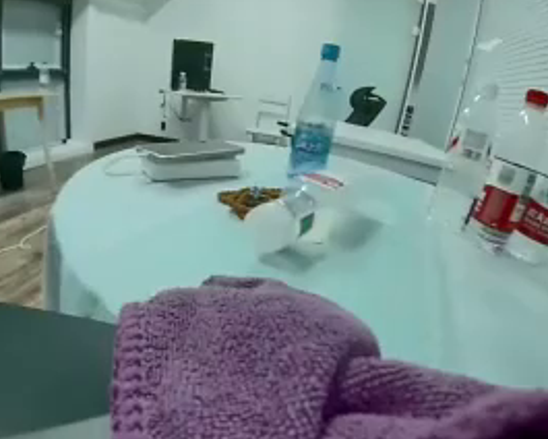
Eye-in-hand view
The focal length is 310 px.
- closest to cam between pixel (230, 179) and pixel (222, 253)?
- Pixel (222, 253)
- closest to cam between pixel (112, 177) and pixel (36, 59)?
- Pixel (112, 177)
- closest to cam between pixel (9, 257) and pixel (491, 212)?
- Pixel (491, 212)
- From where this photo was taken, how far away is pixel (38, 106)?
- 1919 mm
